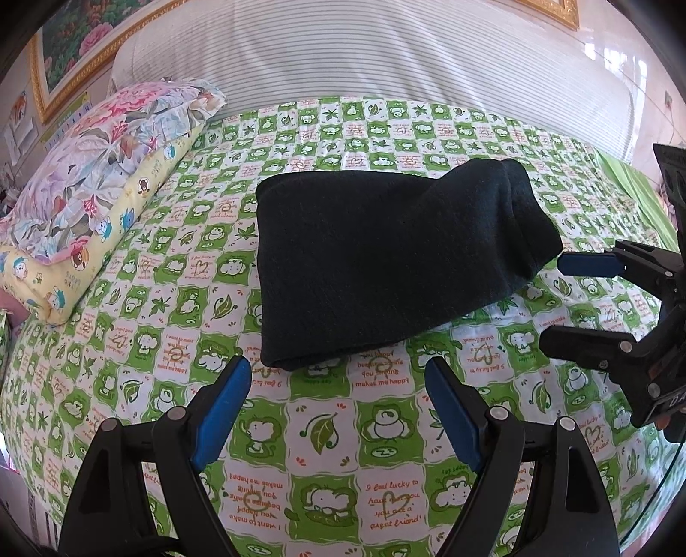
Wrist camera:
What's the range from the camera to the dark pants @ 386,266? I'd estimate 6.0 inches.
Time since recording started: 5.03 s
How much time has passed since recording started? 5.03 s
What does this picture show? A folded black garment lies on a bed with a green and white patterned sheet, with pillows at the left and black gripper jaws at the bottom and right.
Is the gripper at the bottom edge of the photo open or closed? Open
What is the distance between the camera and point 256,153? Its depth is about 14.7 inches.
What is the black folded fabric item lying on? A green and white patterned sheet
